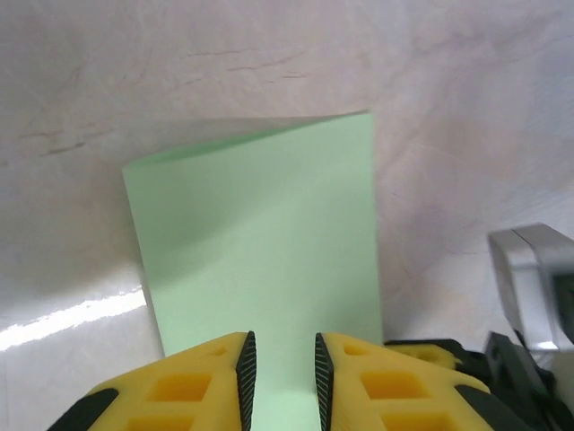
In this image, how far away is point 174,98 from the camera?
99mm

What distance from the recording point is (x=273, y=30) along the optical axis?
10.9 centimetres

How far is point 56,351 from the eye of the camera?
10.3 cm

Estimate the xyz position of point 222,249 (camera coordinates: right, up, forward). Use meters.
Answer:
(-0.021, -0.011, 0.124)

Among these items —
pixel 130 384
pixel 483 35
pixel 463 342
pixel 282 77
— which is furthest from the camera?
pixel 463 342

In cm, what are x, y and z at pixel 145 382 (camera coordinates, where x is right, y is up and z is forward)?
(-2.5, -3.1, 6.5)

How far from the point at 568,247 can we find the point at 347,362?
0.10 metres

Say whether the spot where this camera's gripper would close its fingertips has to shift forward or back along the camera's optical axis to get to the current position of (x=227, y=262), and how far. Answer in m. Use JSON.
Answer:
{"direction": "forward", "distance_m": 0.035}

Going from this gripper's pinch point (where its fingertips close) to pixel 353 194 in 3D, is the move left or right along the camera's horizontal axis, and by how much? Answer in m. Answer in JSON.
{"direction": "right", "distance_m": 0.031}

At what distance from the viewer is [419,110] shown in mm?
162

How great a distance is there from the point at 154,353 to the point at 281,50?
0.362ft

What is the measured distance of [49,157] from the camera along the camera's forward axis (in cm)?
8.6

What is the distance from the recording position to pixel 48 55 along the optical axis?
8.0 centimetres

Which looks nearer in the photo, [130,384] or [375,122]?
[130,384]

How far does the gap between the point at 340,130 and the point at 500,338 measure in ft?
0.44

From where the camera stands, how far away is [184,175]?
0.11 m

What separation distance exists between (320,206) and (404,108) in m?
0.06

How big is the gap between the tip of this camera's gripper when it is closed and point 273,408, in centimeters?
9.8

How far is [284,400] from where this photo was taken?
0.17 metres

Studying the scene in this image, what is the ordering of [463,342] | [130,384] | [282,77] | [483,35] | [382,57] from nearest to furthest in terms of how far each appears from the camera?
[130,384] < [282,77] < [382,57] < [483,35] < [463,342]

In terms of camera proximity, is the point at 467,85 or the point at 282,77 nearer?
the point at 282,77

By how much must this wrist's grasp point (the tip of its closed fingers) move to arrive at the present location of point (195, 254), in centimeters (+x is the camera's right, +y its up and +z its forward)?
(-3.0, 2.2, 2.6)

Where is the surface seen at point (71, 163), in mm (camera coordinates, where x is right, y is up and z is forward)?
(-54, 13, 89)

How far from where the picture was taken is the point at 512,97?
208 millimetres

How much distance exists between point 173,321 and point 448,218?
0.548ft

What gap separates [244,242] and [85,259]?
52 millimetres
